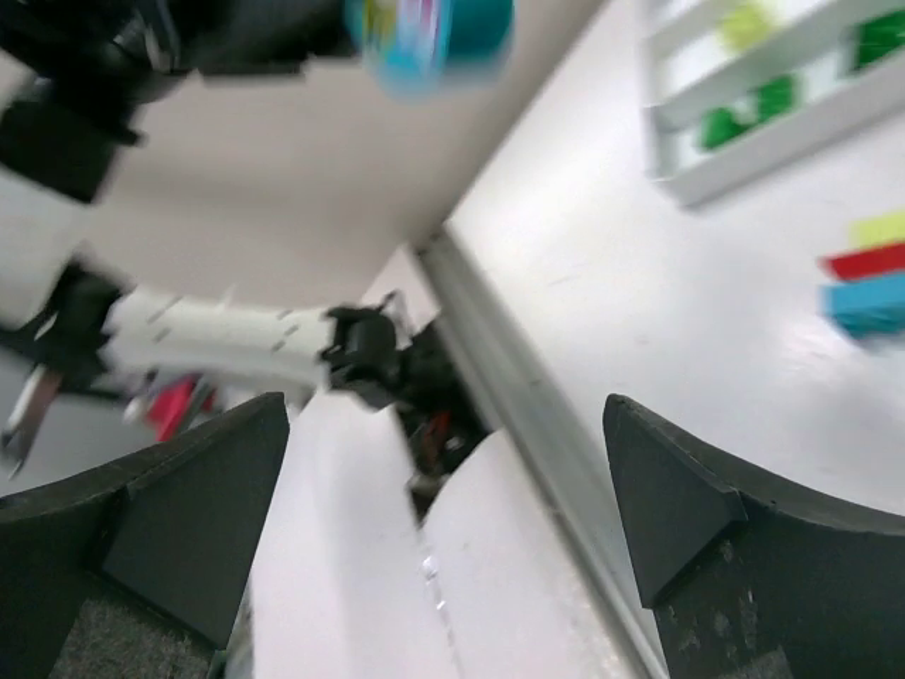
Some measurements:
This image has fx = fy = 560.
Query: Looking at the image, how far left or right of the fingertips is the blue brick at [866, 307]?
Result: 226 millimetres right
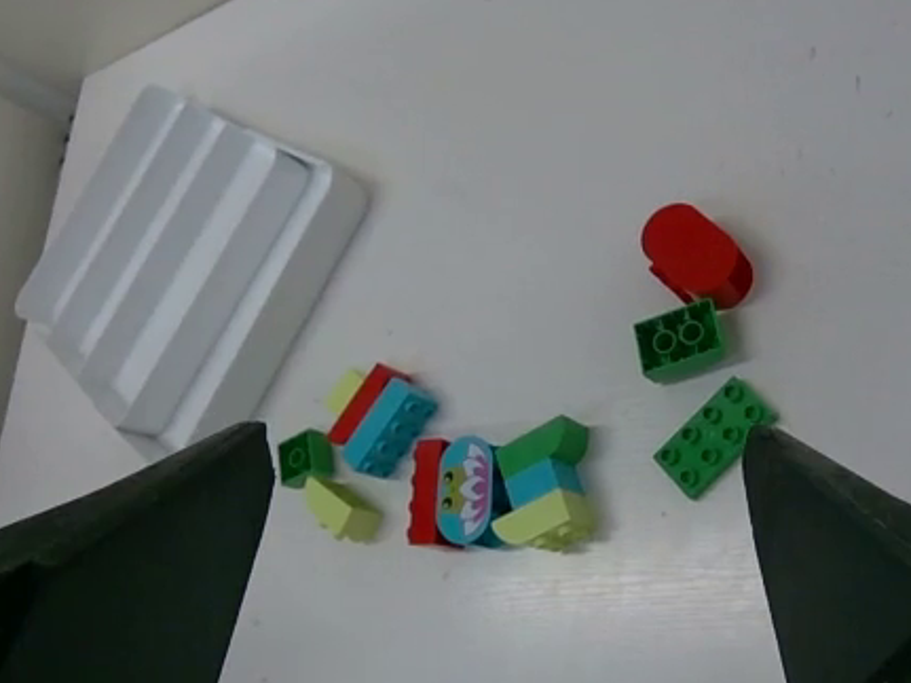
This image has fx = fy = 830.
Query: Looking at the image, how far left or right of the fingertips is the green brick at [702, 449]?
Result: 93 millimetres right
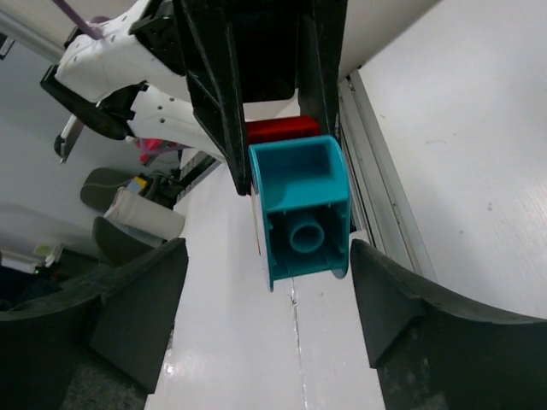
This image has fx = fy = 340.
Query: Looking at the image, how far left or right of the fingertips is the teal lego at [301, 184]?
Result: 13 millimetres right
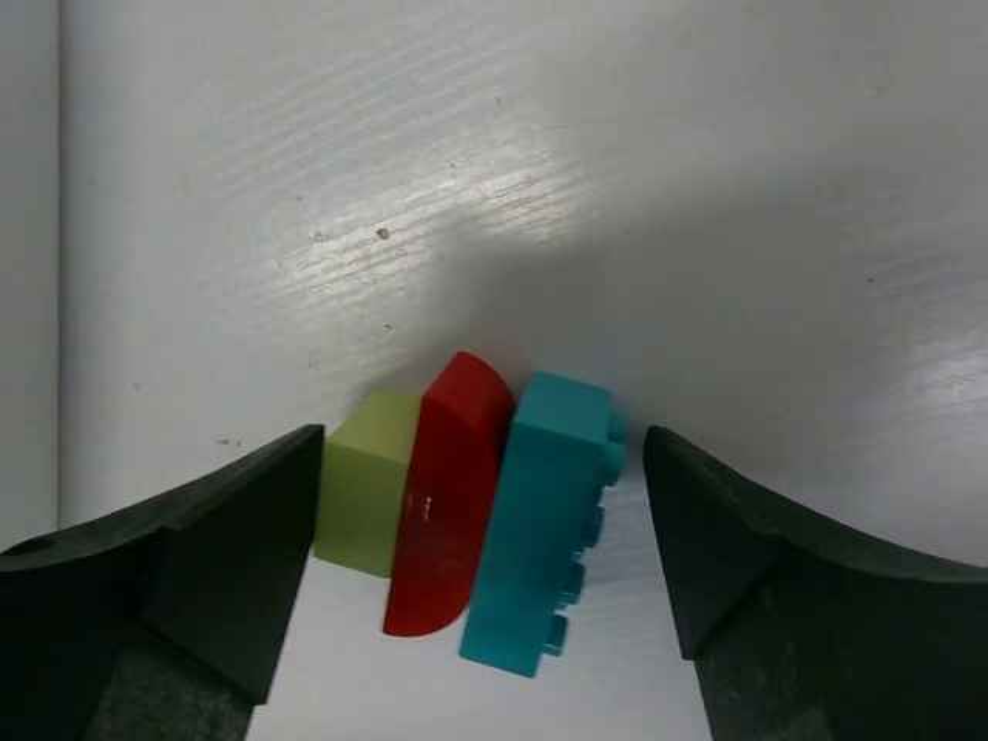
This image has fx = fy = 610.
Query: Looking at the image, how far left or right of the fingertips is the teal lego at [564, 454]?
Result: 17 millimetres right
